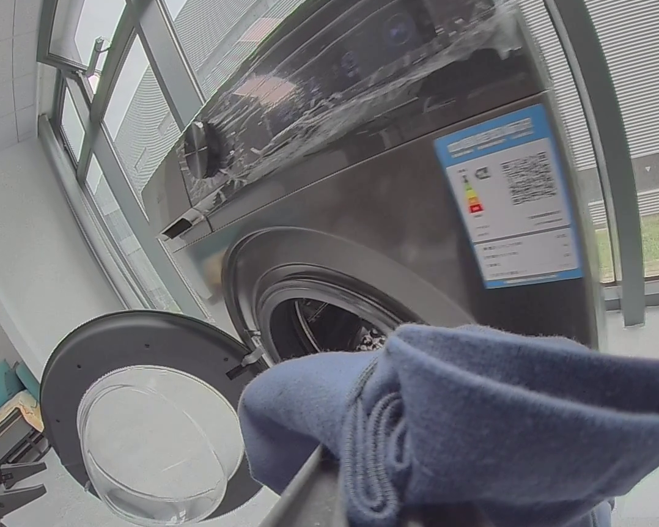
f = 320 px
Depth reading at pixel (395,307)? No need to be exact. Reply in plain English.
=> Looks like 286 millimetres.
From pixel (169,126), how far is pixel (524,202)? No need to be exact. Reply in plain English.
=> Around 1866 millimetres.
What's the camera depth reading for pixel (169,126)? No need to be exact. Reply in plain English.
=> 1573 millimetres, roughly.
Compare the depth of pixel (285,172) and pixel (458,184); which is closer to the camera? Reply in plain English.
=> That's pixel (458,184).
am i right that pixel (170,18) is further from camera than pixel (524,202)
Return a boolean.
=> True
How far would I have to move to get from pixel (145,301) to pixel (395,307) in a straight line? No need to be exact. Reply in plain English.
=> About 3963 millimetres, straight-line.
